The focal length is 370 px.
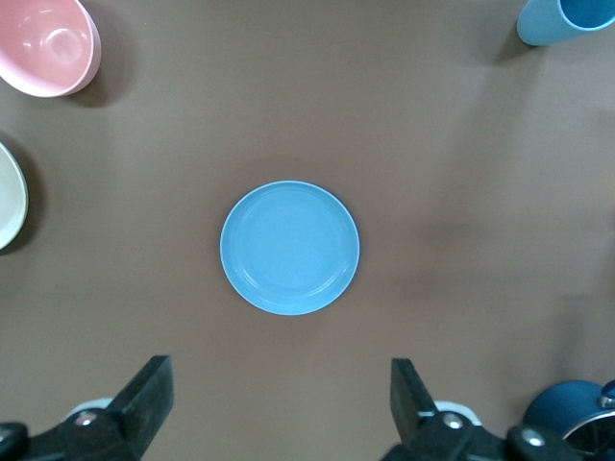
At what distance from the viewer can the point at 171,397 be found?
151 millimetres

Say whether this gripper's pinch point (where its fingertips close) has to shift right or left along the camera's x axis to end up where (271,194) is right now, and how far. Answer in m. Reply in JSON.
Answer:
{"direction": "left", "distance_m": 0.044}

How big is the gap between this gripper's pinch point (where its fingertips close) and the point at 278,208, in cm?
38.5

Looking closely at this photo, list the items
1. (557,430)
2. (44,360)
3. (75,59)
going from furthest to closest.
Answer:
1. (44,360)
2. (557,430)
3. (75,59)

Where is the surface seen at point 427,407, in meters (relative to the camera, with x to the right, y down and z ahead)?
(0.036, 0.054, 0.114)

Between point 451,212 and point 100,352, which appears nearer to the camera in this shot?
point 451,212

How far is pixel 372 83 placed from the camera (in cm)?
50.4

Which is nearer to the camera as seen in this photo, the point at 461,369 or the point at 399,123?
the point at 399,123

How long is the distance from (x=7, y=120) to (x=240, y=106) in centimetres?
33.2

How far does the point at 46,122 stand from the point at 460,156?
58.7 centimetres

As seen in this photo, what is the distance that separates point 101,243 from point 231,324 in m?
0.23

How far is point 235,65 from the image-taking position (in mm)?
501

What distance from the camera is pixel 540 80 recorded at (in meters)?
0.50

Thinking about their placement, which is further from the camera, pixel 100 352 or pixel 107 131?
pixel 100 352

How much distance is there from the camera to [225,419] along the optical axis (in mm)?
616

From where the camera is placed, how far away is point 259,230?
0.54m

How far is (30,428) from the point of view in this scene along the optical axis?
24.47 inches

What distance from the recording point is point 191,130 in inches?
20.47

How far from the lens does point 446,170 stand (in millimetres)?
527

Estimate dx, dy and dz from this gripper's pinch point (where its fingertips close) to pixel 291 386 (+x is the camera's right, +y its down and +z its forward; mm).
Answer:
(-19, 191, 438)

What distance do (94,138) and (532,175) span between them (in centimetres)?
62.6

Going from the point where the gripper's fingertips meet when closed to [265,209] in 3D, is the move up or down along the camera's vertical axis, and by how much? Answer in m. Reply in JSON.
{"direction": "up", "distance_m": 0.092}

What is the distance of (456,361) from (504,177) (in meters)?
0.29

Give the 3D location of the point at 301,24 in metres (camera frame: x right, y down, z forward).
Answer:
(-0.011, -0.275, 0.489)

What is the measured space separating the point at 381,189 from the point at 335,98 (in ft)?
0.47

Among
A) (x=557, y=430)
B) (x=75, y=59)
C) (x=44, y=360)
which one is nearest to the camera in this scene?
(x=75, y=59)

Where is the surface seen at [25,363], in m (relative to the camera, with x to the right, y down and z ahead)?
(-0.463, 0.214, 0.600)
